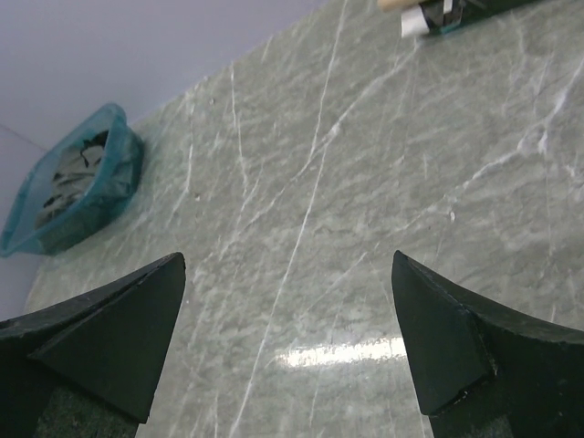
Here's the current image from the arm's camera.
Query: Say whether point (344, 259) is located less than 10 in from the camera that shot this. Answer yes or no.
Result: no
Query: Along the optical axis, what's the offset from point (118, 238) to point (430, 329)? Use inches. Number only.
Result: -20.6
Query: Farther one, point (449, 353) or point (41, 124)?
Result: point (41, 124)
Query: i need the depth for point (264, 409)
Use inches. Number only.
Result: 13.2
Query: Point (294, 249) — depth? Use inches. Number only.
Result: 15.5
